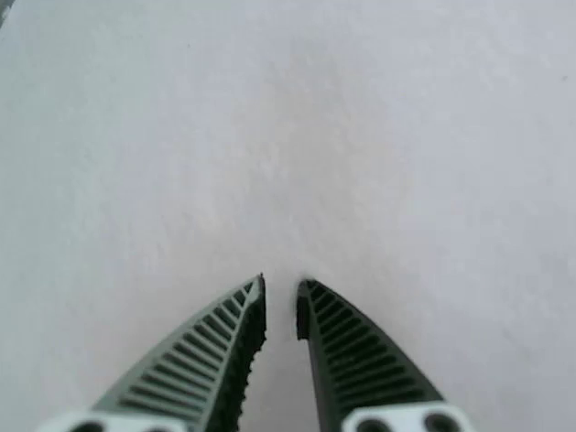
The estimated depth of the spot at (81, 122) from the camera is 219 millimeters.
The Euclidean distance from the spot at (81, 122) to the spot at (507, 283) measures 211 millimeters.
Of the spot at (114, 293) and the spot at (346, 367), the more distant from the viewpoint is the spot at (114, 293).
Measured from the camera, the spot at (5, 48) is 282 millimeters away.
